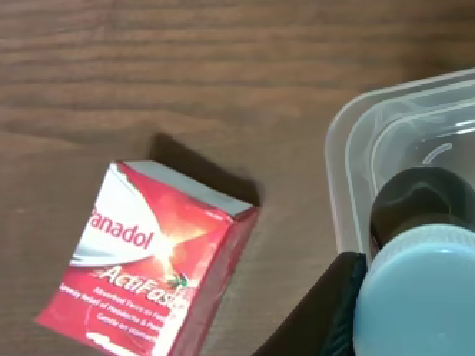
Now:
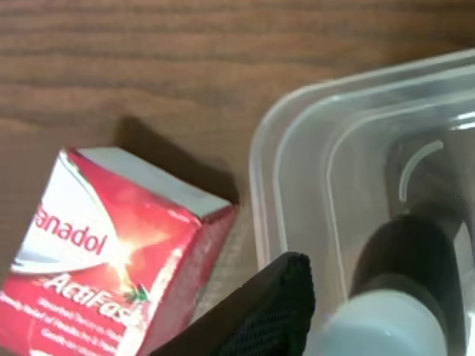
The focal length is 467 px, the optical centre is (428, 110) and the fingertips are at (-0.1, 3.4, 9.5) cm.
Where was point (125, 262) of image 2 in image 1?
[169, 255]
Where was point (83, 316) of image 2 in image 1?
[133, 301]
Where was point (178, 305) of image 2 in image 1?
[211, 291]
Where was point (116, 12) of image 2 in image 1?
[150, 44]
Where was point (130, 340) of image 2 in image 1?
[173, 321]
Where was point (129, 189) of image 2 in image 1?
[170, 194]
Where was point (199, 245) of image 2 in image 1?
[230, 240]
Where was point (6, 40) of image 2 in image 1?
[51, 70]
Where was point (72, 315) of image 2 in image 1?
[123, 300]
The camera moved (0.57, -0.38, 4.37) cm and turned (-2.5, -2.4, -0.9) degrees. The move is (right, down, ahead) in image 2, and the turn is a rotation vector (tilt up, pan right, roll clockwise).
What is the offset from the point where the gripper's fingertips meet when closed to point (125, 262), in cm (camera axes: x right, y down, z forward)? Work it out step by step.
Same point in image 1: (169, 255)
Lens distortion: small
Corrected for the turn = (169, 255) rotated by (2.5, 2.4, 0.9) degrees = (195, 226)
Parallax in x = 195 - 125 = 70 px
Pixels from centre = 195 - 428 = -233 px
Depth = (focal length * move right - pixels from centre * move ahead) / parallax = (467 * 0.57 - (-233) * 4.37) / 70 = (266.19 - (-1018.21)) / 70 = 1284.4 / 70 = 18.3 cm
Right of the camera ≈ -12.0 cm
Down from the camera ≈ 6.1 cm
Offset = (right, down, depth) - fingertips = (-12.0, 6.1, 18.3) - (-0.1, 3.4, 9.5) = (-11.9, 2.7, 8.8) cm
Between the fingers? no
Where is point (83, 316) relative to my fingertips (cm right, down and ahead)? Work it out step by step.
Same point in image 1: (133, 301)
Lens distortion: small
Corrected for the turn = (133, 301) rotated by (2.5, 2.4, 0.9) degrees = (161, 269)
Parallax in x = 161 - 83 = 78 px
Pixels from centre = 161 - 428 = -267 px
Depth = (focal length * move right - pixels from centre * move ahead) / parallax = (467 * 0.57 - (-267) * 4.37) / 78 = (266.19 - (-1166.79)) / 78 = 1432.98 / 78 = 18.4 cm
Right of the camera ≈ -13.8 cm
Down from the camera ≈ 8.3 cm
Offset = (right, down, depth) - fingertips = (-13.8, 8.3, 18.4) - (-0.1, 3.4, 9.5) = (-13.7, 4.9, 8.9) cm
Between the fingers? no
